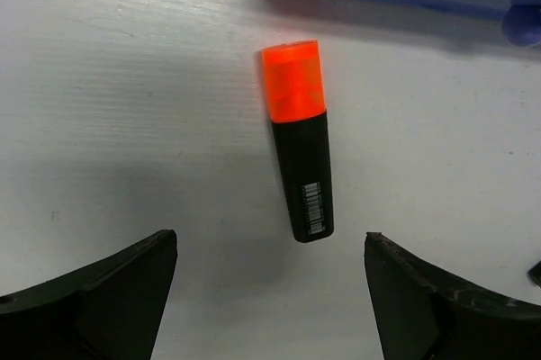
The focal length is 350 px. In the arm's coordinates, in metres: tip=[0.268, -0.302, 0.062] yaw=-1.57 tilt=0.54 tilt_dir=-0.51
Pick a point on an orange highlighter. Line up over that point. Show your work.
Orange highlighter: at (291, 66)
Where the gripper would land: (246, 194)
Offset right in the image ≈ 0.020 m
Offset up in the image ≈ 0.066 m
Image right, in the arm's axes = (cos(yaw), sin(yaw)) = (cos(-1.57), sin(-1.57)) = (0.001, -1.000)
Image up, in the arm's axes = (-sin(yaw), cos(yaw)) = (1.000, 0.001)
Move = offset right × image right + offset up × image up = 0.020 × (0.001, -1.000) + 0.066 × (1.000, 0.001) = (0.066, -0.020) m
Target = tip + move = (0.268, -0.302) + (0.066, -0.020) = (0.334, -0.322) m
Distance to move = √(0.066² + (-0.020)²) = 0.069 m
Lined up before moving (within 0.02 m)? 0.069 ≥ 0.02, so no
